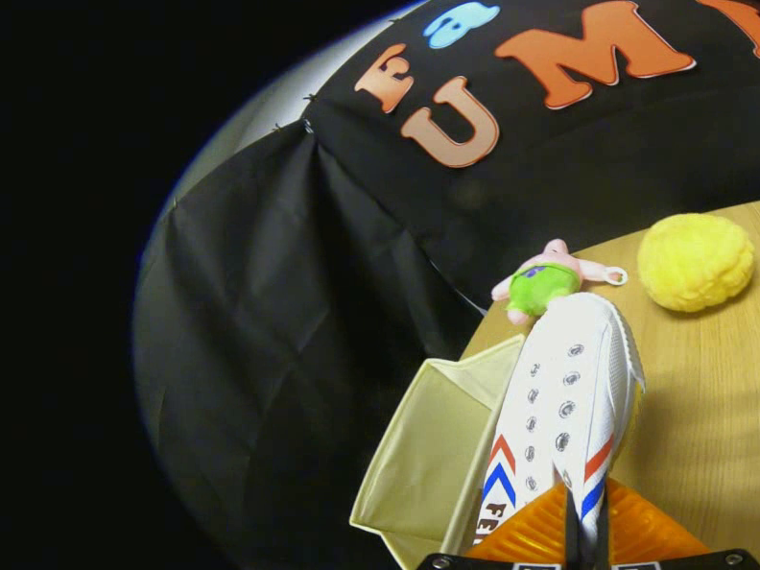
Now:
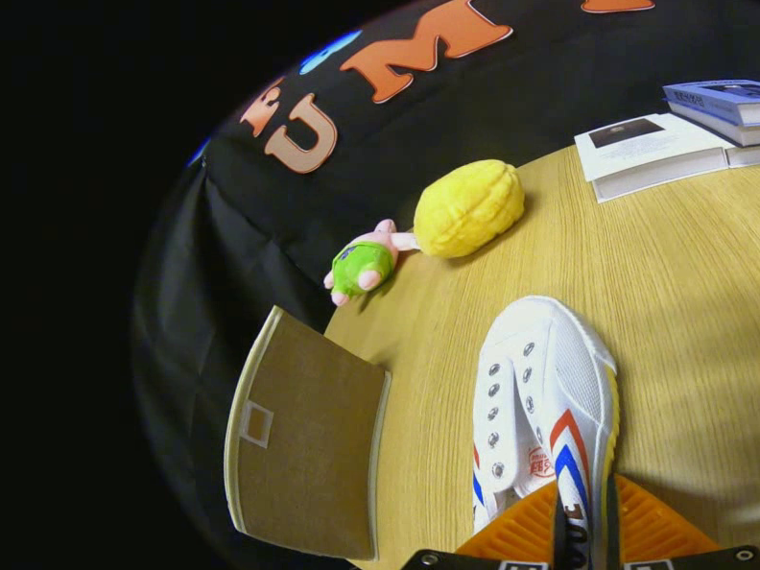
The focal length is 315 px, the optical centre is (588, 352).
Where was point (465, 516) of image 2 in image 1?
hidden
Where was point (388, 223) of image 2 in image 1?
[560, 243]
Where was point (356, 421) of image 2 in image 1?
hidden
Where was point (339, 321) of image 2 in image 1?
[492, 336]
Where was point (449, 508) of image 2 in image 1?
hidden
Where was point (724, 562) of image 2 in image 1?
on the gripper
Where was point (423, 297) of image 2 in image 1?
[640, 342]
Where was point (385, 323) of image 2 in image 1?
hidden
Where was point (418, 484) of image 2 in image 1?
hidden
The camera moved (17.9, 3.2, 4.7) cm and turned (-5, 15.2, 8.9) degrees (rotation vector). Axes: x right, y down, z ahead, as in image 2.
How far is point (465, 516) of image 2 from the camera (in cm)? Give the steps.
In image 1: hidden, so can't triangulate
Estimated depth: about 19.3 cm
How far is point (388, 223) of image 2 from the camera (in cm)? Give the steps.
In image 1: (560, 243)
Lens distortion: too large to triangulate
Estimated depth: about 58.3 cm
